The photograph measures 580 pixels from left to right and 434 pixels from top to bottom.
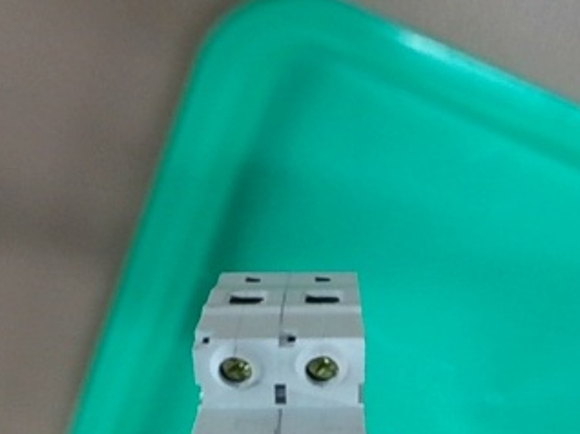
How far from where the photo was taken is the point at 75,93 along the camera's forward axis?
0.27m

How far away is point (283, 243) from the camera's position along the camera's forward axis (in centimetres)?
28.4

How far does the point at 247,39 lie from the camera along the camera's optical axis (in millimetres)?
230

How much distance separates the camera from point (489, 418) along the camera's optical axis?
31.0cm

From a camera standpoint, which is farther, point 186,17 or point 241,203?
point 241,203

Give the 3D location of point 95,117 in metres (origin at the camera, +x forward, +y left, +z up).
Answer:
(0.270, 0.073, 0.037)

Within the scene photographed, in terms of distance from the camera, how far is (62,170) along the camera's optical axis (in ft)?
0.92

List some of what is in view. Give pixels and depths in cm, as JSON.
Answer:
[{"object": "green tray", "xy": [562, 310], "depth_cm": 28.7}, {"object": "circuit breaker", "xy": [283, 409], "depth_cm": 14.7}]

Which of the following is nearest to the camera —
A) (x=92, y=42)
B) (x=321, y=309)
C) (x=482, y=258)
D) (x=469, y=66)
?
(x=321, y=309)

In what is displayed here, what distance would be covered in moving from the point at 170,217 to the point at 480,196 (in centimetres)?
11.7

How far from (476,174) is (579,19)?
0.07 m

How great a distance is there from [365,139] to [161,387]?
0.14m

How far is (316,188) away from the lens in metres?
0.27

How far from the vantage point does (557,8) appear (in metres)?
0.24

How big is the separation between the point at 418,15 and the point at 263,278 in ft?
0.39

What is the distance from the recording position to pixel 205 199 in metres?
0.26

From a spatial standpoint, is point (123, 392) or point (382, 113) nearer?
point (382, 113)

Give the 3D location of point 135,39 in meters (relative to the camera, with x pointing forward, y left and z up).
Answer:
(0.258, 0.055, 0.064)
